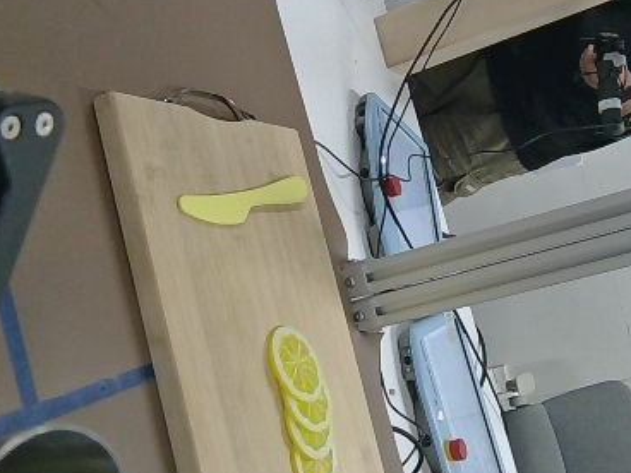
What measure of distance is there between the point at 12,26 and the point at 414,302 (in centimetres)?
39.6

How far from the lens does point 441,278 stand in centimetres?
69.4

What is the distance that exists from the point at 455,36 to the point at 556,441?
1.320m

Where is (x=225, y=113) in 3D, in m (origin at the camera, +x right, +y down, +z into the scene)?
(-0.070, -0.096, 0.631)

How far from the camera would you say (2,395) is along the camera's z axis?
39.3 cm

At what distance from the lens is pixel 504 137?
1640 mm

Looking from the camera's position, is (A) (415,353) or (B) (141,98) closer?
(B) (141,98)

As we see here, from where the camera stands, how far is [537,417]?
2154 mm

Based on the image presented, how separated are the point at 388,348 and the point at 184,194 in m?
0.574

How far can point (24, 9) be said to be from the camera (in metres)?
0.476

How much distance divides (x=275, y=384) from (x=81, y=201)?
188 millimetres

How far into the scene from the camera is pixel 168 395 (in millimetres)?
482

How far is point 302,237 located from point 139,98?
194 mm

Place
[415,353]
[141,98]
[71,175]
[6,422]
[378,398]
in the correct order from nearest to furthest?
1. [6,422]
2. [71,175]
3. [141,98]
4. [378,398]
5. [415,353]

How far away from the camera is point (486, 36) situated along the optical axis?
1.320m

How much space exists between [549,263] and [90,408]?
38.8 centimetres

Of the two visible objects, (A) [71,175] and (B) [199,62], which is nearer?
(A) [71,175]

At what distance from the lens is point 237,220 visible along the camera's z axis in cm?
57.2

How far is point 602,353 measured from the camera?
8.193 feet

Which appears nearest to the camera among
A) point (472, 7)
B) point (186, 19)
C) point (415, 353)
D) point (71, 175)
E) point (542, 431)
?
point (71, 175)

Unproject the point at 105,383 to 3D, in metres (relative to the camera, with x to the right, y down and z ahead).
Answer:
(-0.114, 0.080, 0.451)

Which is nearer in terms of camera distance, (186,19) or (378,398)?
(186,19)

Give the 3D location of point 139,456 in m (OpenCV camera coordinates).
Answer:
(-0.097, 0.123, 0.460)
